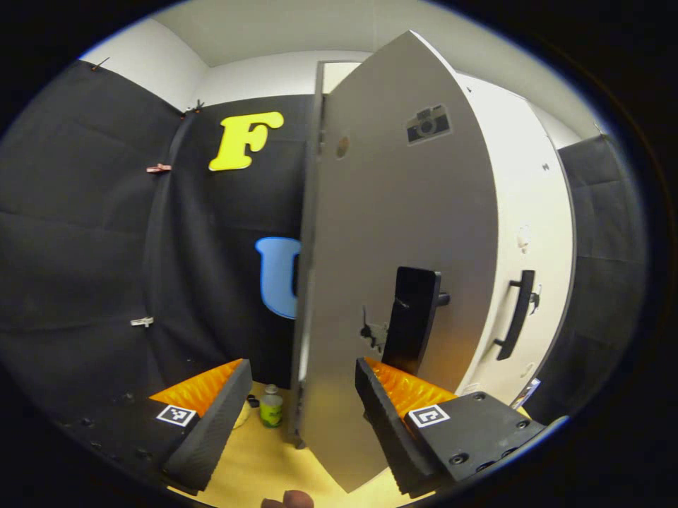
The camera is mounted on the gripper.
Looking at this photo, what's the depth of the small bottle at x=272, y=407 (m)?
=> 0.467
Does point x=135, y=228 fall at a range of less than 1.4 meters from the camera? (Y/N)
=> Y
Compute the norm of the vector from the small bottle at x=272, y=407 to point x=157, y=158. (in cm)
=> 115.9
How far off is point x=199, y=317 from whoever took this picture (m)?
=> 0.766
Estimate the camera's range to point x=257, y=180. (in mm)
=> 772
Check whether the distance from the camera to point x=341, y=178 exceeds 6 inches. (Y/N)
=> Y
